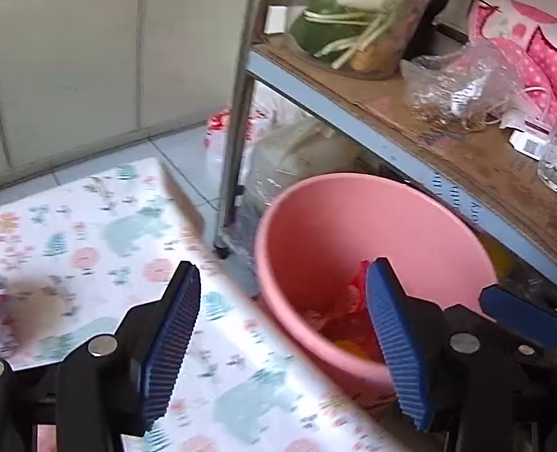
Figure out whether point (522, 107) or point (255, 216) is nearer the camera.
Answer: point (522, 107)
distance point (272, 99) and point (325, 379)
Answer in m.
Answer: 0.904
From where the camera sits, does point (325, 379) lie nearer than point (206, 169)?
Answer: yep
